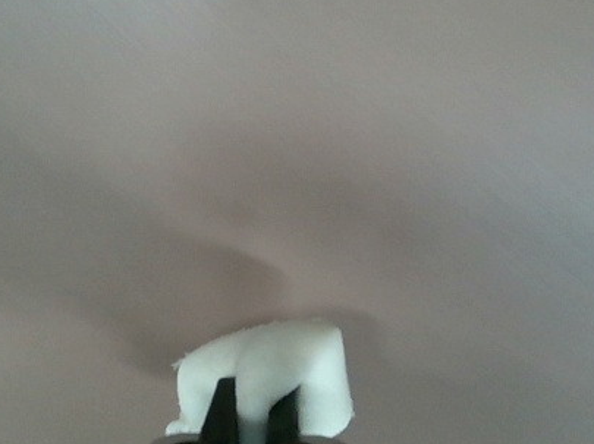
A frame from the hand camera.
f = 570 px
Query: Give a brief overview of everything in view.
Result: A soft-looking white item sits at the bottom edge of the photo, with dark finger-like parts, probably the gripper's, in front of or against it. The rest of the view is a plain greyish-brown surface with soft, blurry shadows. Nothing else can be made out clearly.
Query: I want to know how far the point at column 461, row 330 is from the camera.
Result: 8 in
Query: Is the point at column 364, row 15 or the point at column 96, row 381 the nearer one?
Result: the point at column 364, row 15
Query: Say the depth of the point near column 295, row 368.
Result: 6 in
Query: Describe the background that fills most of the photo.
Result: A plain, blurry greyish-brown surface
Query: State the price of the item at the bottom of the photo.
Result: Can't tell from the photo
